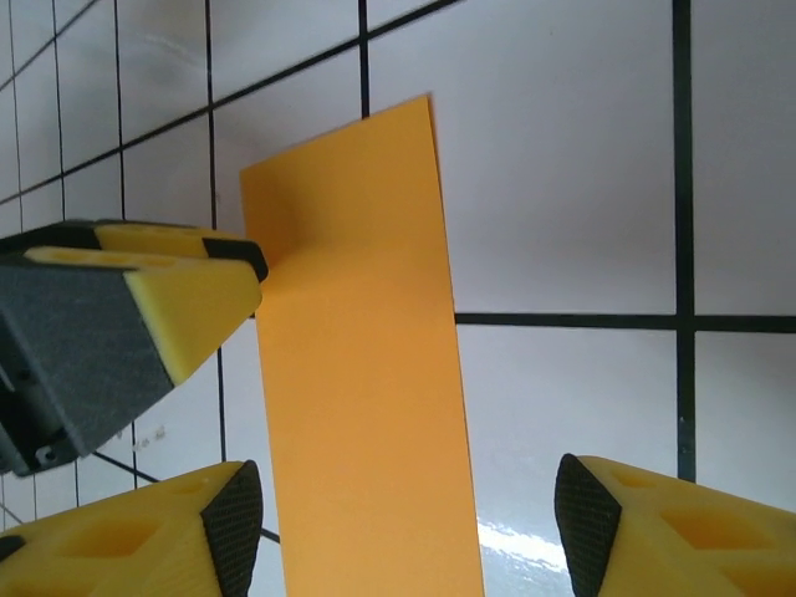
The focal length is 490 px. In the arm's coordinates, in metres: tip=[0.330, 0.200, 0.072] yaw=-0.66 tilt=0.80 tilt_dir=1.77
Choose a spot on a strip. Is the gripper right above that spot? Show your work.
Strip: pixel (361, 348)
Going straight down, the gripper lands at: (539, 424)
Error right in the picture: about -0.068 m
Error up in the picture: about 0.021 m
Picture right, in the arm's axes = (cos(yaw), sin(yaw)) = (cos(-0.66), sin(-0.66)) = (0.790, -0.613)
Picture up, in the arm's axes = (-sin(yaw), cos(yaw)) = (0.613, 0.790)
Move = error right * picture right + error up * picture up = -0.068 * (0.790, -0.613) + 0.021 * (0.613, 0.790) = (-0.041, 0.058) m
Goal = tip + move = (0.330, 0.200) + (-0.041, 0.058) = (0.289, 0.258) m
Distance to move = sqrt((-0.041)^2 + 0.058^2) = 0.071 m
Lined up (within 0.02 m)? 0.071 >= 0.02, so no
